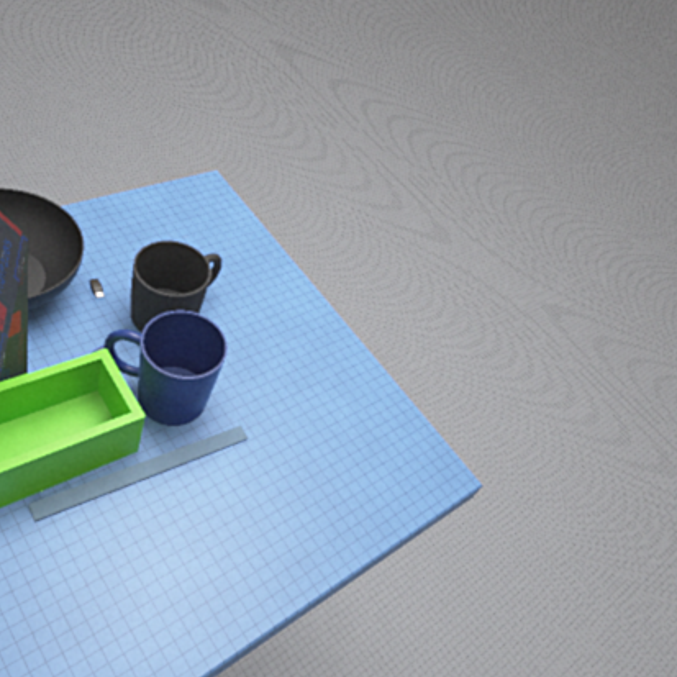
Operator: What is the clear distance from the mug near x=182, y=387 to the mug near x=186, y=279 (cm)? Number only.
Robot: 2.7
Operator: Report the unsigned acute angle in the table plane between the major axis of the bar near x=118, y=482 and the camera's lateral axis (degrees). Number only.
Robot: 33
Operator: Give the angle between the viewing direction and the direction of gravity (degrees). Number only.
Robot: 43
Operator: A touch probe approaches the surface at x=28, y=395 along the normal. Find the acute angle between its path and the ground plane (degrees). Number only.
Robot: 0
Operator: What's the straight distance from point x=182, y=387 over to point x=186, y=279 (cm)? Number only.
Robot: 17.3
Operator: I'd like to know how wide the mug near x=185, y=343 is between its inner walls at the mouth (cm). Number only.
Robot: 7.3
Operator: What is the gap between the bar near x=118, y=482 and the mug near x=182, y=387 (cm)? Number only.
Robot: 2.2
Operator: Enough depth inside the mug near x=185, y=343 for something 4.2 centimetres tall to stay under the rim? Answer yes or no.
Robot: Yes.
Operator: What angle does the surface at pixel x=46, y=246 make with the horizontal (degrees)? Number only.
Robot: 40
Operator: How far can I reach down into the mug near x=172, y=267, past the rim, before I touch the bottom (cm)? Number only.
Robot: 6.8
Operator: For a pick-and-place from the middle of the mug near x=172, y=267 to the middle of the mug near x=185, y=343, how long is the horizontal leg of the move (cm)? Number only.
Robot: 10.3
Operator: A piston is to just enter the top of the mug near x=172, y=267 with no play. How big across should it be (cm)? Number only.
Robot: 7.2
